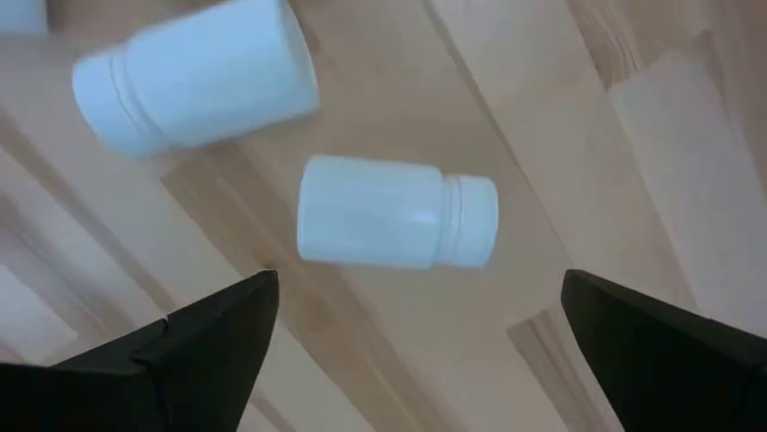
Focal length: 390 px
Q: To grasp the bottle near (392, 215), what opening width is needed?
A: That'd be about 38 mm.
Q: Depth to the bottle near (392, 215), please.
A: The bottle near (392, 215) sits about 134 mm away.
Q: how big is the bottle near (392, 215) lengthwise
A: Approximately 69 mm.
